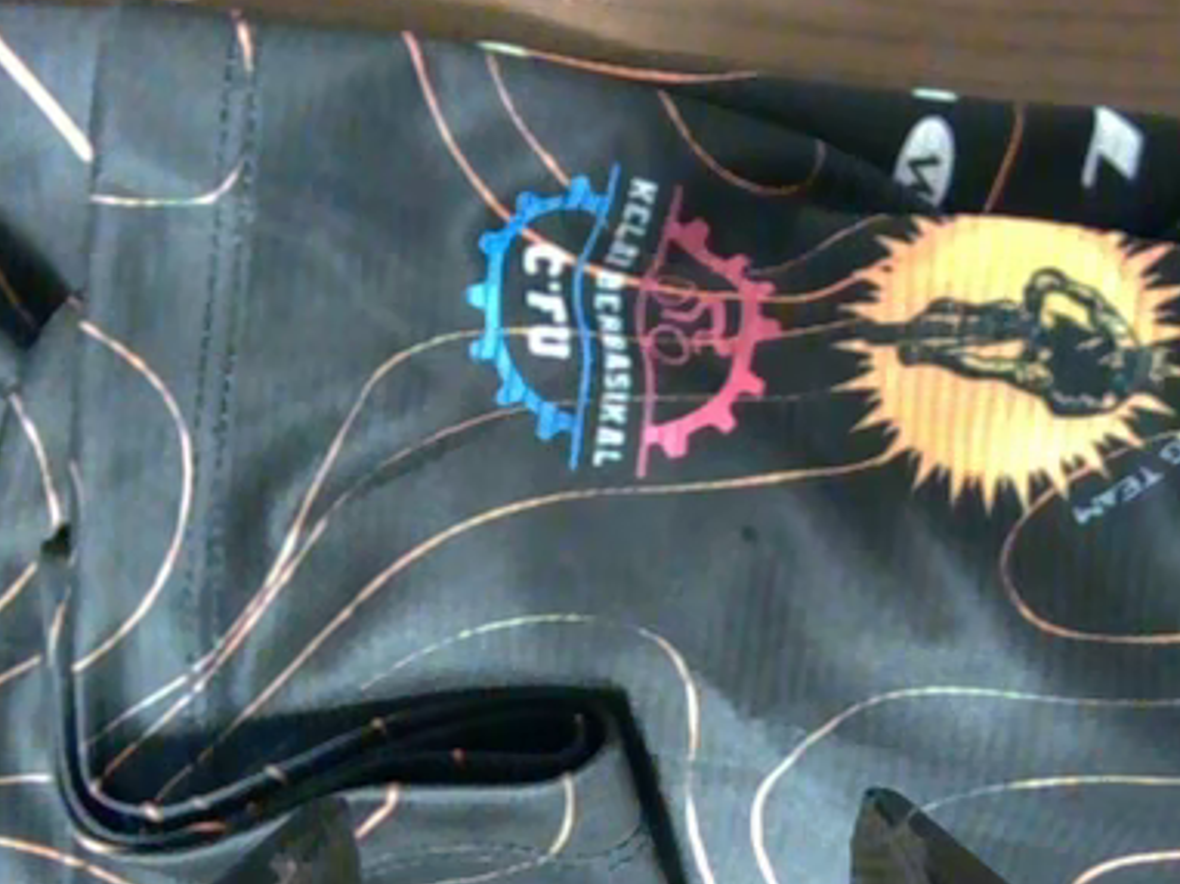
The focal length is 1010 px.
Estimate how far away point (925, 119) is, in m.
0.134
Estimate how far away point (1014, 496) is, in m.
0.120
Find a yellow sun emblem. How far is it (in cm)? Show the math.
Pixel: (1017, 329)
Edges: (855, 338), (1156, 388)
Apparent span = √((1156 - 855)² + (388 - 338)²) = 305 px
Real span ≈ 3.5 cm
Depth = focal length · real span / apparent span = 1010 · 3.5 / 305 = 11.6 cm
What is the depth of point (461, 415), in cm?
13.5
